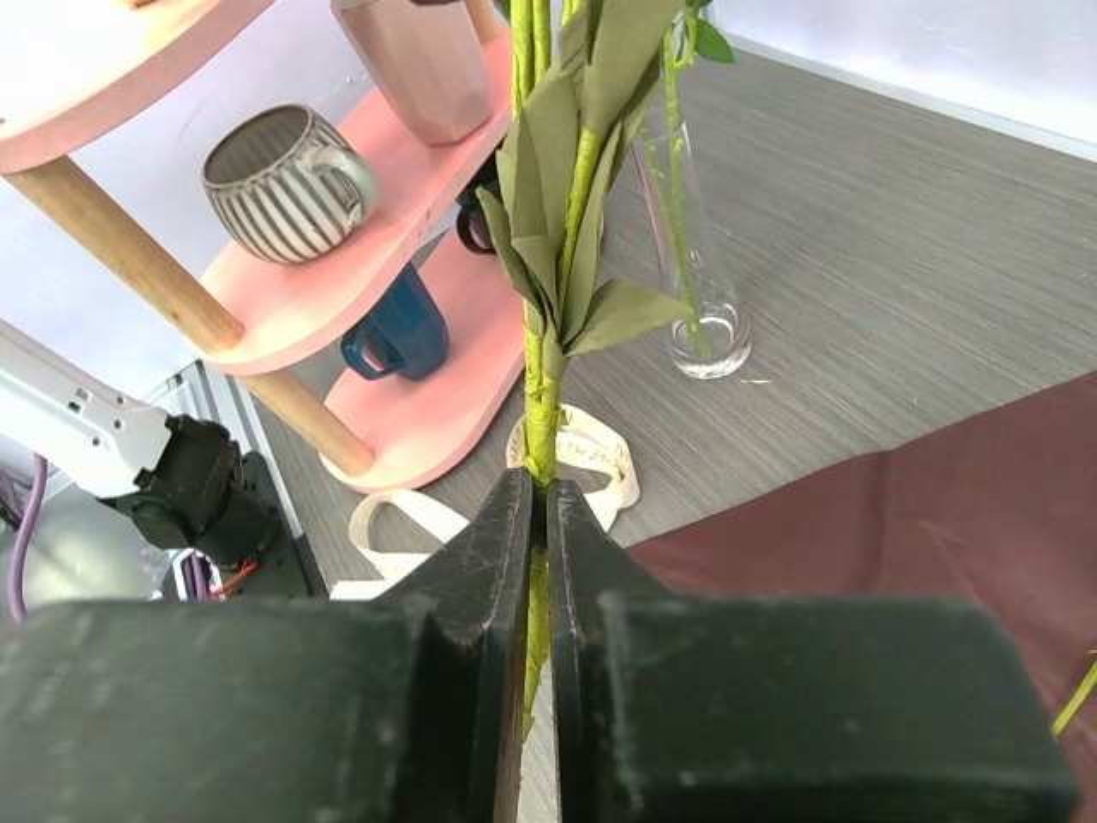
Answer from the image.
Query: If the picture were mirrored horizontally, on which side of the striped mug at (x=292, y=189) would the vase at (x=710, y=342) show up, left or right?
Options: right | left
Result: left
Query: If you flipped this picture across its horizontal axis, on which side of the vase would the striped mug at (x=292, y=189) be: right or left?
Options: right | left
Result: left
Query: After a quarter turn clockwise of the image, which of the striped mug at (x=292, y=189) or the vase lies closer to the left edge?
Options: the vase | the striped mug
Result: the vase
